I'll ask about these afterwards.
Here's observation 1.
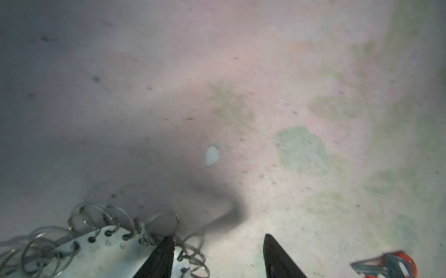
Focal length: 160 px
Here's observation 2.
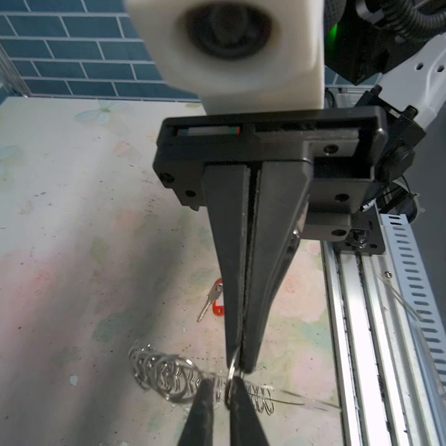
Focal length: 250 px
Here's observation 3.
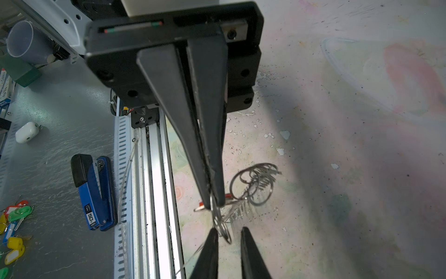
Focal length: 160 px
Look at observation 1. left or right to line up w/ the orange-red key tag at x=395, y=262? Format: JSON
{"value": "right"}

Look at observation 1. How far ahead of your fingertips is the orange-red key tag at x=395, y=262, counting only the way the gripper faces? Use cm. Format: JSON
{"value_cm": 2.1}

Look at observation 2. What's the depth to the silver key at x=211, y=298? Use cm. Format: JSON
{"value_cm": 33.0}

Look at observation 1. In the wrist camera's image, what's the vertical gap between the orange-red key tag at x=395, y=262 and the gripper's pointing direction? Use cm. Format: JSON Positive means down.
{"down_cm": 6.3}

